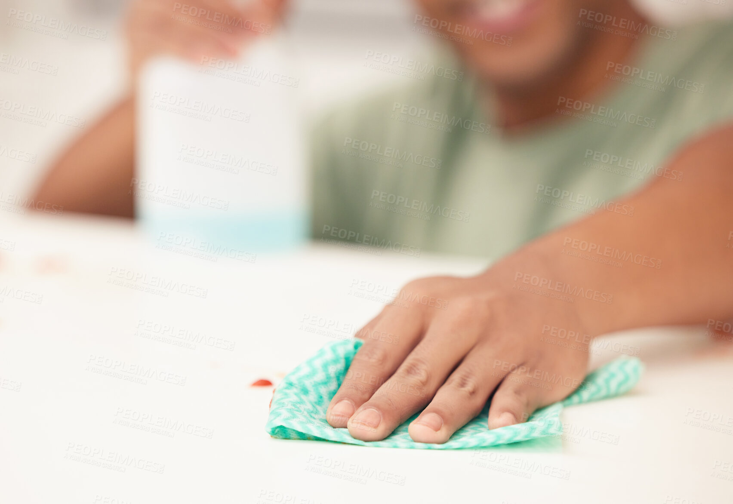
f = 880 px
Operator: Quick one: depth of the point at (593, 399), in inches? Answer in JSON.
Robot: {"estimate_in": 24.8}
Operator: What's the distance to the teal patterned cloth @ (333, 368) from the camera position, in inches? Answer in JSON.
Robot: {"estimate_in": 23.5}
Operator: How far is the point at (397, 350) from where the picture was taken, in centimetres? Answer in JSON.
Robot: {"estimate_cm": 60.3}
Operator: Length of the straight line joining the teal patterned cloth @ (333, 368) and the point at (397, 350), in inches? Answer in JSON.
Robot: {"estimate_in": 1.8}
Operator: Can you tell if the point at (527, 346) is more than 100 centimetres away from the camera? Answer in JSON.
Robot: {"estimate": false}
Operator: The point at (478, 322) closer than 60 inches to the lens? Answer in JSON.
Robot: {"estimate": true}
